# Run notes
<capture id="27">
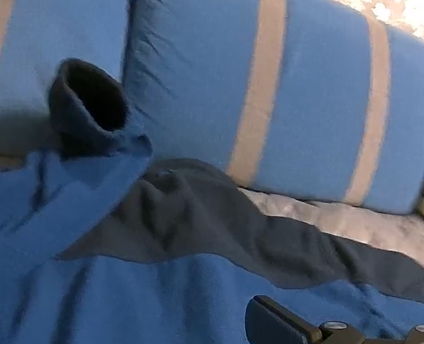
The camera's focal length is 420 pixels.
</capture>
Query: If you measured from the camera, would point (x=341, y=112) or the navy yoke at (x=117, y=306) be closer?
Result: the navy yoke at (x=117, y=306)
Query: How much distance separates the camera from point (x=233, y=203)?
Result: roughly 475 millimetres
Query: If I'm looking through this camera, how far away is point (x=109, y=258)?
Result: roughly 348 millimetres
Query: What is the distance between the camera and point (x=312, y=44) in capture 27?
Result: roughly 600 millimetres
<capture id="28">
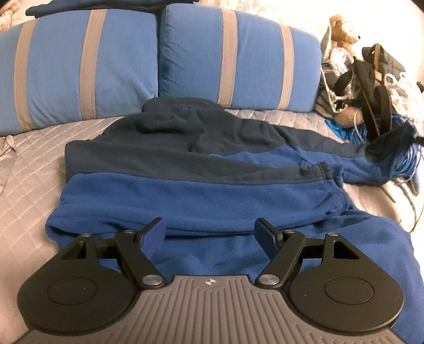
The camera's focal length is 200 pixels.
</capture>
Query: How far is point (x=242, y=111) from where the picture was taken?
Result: roughly 571 millimetres
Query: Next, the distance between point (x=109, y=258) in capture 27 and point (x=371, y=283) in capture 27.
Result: roughly 309 millimetres
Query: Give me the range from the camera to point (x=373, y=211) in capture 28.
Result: roughly 336 millimetres
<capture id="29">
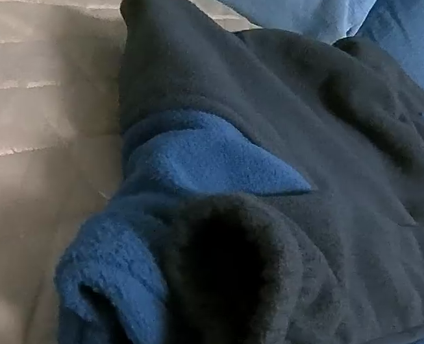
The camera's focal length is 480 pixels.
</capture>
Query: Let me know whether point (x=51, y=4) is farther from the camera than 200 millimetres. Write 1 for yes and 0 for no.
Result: 1
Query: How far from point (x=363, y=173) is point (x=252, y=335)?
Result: roughly 200 millimetres
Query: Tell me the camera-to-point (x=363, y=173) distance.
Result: roughly 296 millimetres
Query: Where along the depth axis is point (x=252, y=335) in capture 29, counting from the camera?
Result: roughly 119 millimetres
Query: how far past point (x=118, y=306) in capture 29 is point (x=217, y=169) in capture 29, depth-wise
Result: roughly 66 millimetres
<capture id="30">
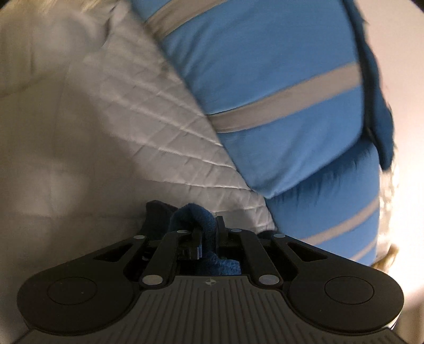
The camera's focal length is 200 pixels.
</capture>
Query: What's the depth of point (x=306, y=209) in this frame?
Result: roughly 425 millimetres
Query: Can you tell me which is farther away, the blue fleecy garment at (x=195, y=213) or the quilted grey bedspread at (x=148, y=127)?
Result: the quilted grey bedspread
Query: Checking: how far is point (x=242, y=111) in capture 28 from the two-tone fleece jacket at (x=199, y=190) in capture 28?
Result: roughly 380 millimetres
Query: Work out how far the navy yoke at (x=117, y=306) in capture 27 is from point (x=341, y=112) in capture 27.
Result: roughly 466 millimetres
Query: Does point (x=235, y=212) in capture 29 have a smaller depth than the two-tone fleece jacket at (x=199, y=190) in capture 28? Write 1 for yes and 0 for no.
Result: 1
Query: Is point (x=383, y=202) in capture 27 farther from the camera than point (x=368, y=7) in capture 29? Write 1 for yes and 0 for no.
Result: 1
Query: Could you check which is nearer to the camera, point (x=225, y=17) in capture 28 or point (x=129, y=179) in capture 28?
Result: point (x=129, y=179) in capture 28
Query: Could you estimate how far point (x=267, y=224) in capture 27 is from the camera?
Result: roughly 492 millimetres
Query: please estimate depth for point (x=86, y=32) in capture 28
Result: roughly 308 millimetres
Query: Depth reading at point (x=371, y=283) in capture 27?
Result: roughly 465 millimetres
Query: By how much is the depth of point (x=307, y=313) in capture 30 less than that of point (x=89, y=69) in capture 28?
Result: 314 millimetres
